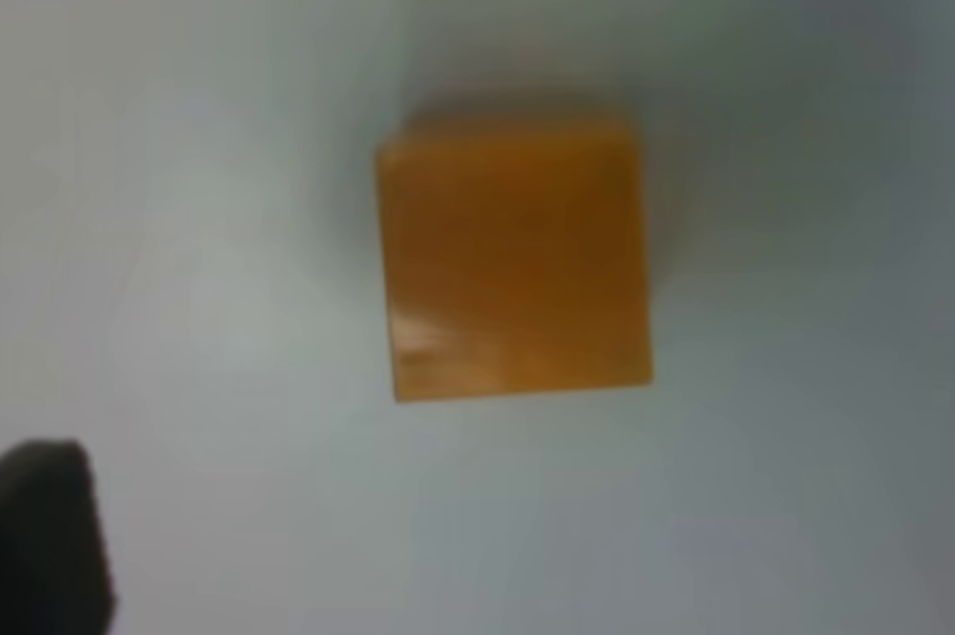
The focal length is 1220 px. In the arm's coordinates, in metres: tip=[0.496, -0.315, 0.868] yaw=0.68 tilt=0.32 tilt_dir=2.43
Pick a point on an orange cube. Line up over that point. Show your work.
Orange cube: pixel (511, 218)
Spot straight below the gripper: (576, 339)
Offset right in the picture: about -0.010 m
Offset up in the picture: about 0.020 m
Picture right, in the arm's axes = (cos(yaw), sin(yaw)) = (cos(0.68), sin(0.68)) = (0.778, 0.629)
Picture up, in the arm's axes = (-sin(yaw), cos(yaw)) = (-0.629, 0.778)
Move = offset right * picture right + offset up * picture up = -0.010 * (0.778, 0.629) + 0.020 * (-0.629, 0.778) = (-0.020, 0.009) m
Target = tip + move = (0.496, -0.315) + (-0.020, 0.009) = (0.476, -0.306) m
Length of the move = sqrt((-0.020)^2 + 0.009^2) = 0.022 m
Lined up already (within 0.02 m)? 0.022 >= 0.02, so no
